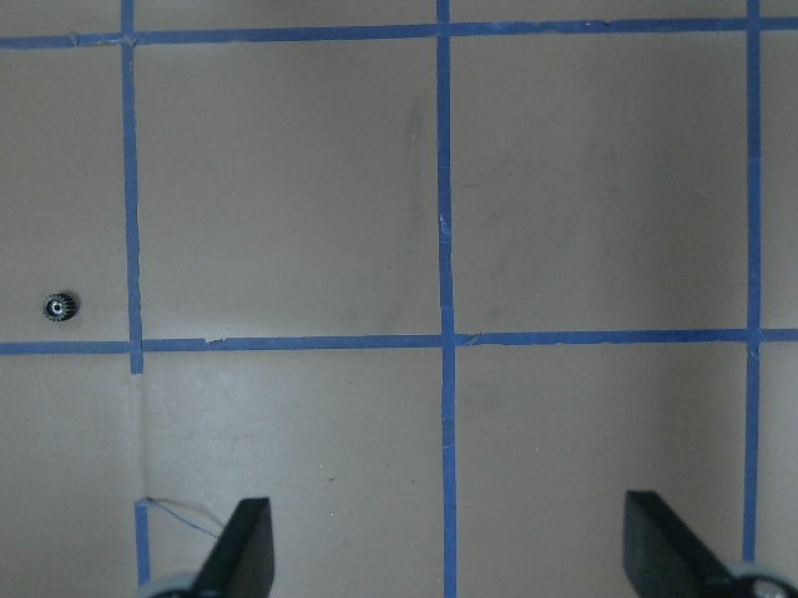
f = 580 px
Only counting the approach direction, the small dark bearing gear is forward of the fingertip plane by 29.2 cm.
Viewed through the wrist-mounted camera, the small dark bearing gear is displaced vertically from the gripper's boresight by 1.8 cm up.
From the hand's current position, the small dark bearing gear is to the left.
